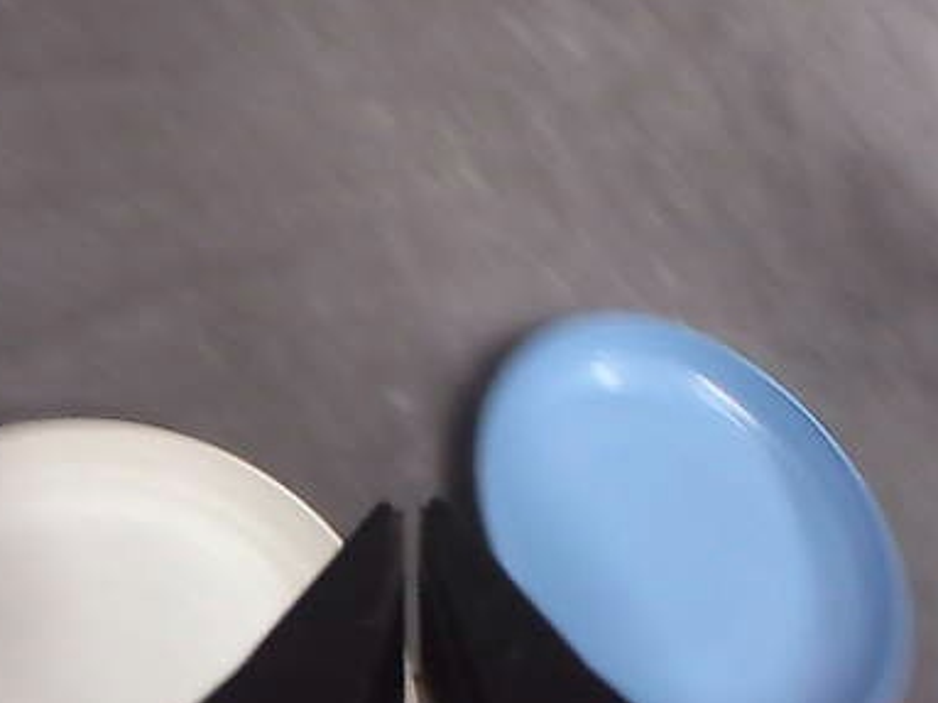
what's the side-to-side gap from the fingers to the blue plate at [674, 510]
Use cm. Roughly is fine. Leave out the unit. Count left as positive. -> -11
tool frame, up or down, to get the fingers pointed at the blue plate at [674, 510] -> down
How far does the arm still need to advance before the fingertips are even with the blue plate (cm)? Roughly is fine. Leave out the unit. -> 31
